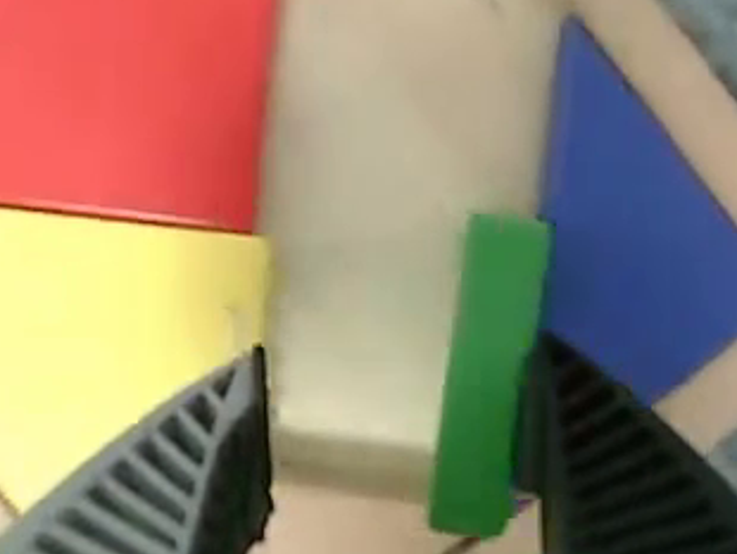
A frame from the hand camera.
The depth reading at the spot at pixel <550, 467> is 10.7 cm.
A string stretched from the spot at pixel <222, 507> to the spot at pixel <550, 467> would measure 3.2 cm.
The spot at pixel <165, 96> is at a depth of 14.2 cm.
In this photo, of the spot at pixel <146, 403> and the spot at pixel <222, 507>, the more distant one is the spot at pixel <146, 403>.
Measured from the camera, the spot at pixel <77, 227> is 14.3 cm away.
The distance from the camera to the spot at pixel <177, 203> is 14.3 cm.
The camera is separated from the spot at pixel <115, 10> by 14.1 cm.
